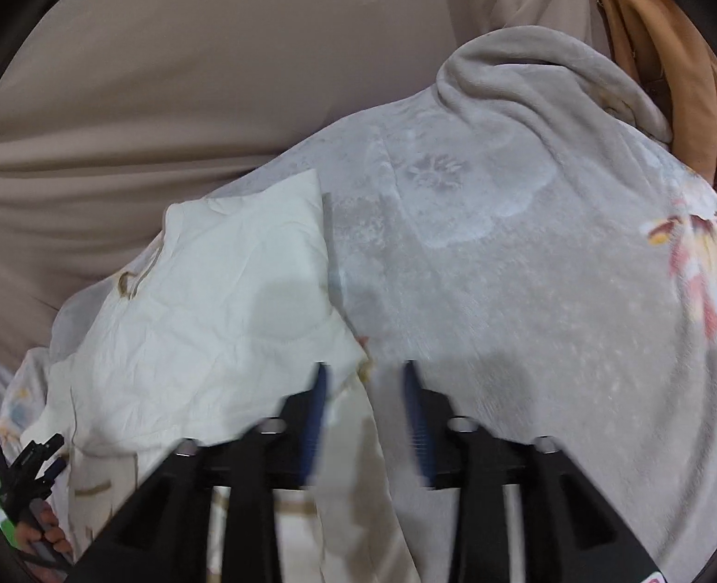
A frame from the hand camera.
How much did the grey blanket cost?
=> Can't tell from the photo.
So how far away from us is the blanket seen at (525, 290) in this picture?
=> 171 mm
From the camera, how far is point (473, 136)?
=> 254 mm
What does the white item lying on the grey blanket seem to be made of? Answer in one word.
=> Fabric
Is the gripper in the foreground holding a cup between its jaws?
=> No, it is not.
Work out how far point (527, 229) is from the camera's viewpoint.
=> 196 mm
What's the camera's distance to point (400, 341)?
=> 186 mm
